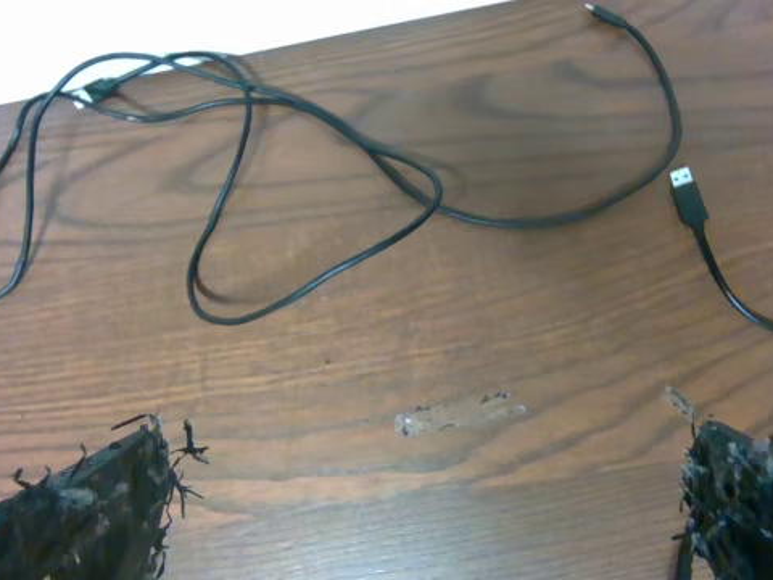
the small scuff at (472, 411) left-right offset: right 1.4in
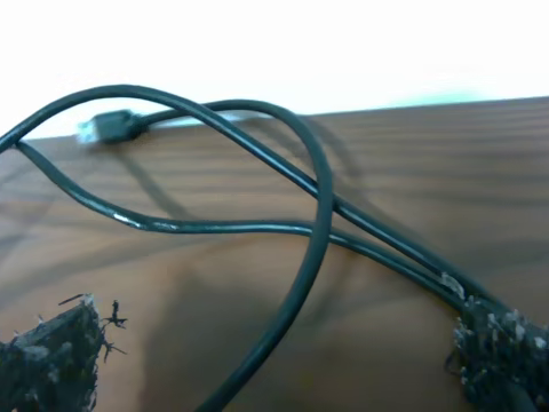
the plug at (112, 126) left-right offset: left 3.0in
